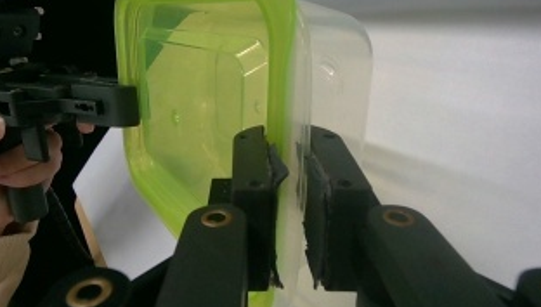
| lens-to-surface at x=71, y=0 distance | 90.8 cm |
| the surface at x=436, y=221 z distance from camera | 16.3 cm |
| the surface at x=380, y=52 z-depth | 22.3 cm |
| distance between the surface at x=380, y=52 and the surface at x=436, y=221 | 10.7 cm |
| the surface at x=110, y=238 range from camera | 35.4 cm |
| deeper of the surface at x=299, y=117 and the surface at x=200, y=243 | the surface at x=299, y=117 |
